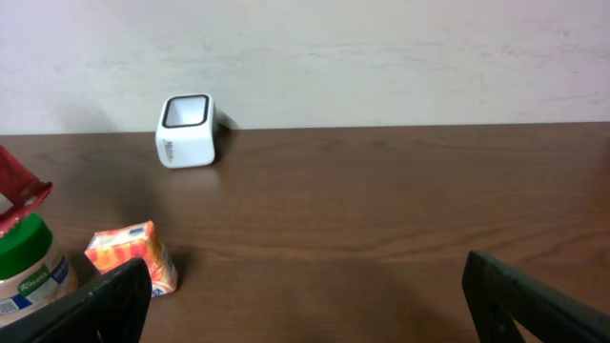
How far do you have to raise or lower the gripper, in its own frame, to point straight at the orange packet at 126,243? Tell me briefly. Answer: It's 9.0 cm down.
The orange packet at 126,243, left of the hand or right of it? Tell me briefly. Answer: The orange packet at 126,243? left.
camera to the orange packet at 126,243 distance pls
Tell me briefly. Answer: Approximately 25.4 cm.
